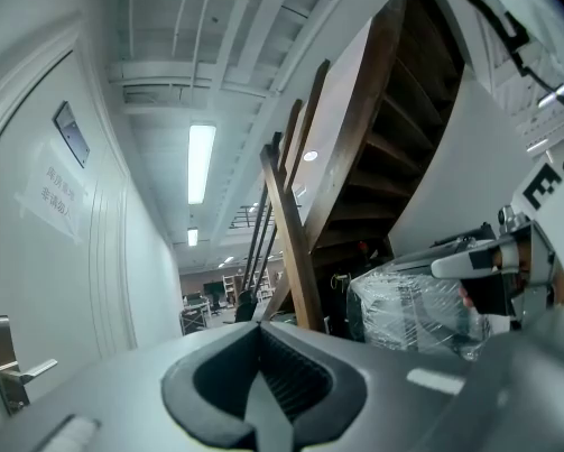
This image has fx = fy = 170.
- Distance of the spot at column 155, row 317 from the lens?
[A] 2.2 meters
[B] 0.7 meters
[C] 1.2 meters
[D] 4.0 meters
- [C]
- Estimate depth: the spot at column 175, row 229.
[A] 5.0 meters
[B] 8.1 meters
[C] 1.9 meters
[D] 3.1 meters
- [D]
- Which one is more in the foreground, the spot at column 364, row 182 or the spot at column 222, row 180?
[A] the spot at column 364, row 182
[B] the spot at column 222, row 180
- [A]
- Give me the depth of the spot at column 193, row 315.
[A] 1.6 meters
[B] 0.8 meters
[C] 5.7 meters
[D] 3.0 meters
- [D]
